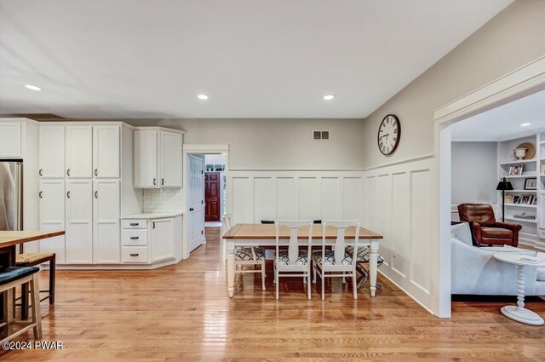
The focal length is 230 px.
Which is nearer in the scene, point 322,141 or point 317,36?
point 317,36

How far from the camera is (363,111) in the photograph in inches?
151

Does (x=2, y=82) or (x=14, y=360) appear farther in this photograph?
(x=2, y=82)

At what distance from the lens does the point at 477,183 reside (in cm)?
563

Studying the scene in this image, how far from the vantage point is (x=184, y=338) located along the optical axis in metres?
2.04

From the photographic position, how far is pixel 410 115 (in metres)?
2.83

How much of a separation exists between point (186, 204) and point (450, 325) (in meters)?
4.02

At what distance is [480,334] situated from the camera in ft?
6.79

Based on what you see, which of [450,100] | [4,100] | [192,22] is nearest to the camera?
[192,22]

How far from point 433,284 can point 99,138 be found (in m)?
4.91

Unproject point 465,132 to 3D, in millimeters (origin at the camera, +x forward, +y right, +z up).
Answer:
(5020, 4192, 1055)

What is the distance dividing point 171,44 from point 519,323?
4.15 m

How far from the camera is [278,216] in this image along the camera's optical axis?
14.2ft

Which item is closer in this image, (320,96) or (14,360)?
(14,360)

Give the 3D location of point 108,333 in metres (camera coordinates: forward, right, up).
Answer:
(2.11, -1.50, -1.39)

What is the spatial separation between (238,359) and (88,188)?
3451 mm

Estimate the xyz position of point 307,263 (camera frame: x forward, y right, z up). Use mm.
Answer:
(2766, 423, -989)

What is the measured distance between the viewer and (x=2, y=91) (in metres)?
2.98

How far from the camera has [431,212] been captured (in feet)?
7.92

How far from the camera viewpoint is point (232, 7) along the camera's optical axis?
5.23 ft

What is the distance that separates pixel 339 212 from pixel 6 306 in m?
4.30

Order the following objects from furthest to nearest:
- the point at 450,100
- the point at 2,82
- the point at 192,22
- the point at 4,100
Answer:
1. the point at 4,100
2. the point at 2,82
3. the point at 450,100
4. the point at 192,22

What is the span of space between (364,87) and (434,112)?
34.8 inches
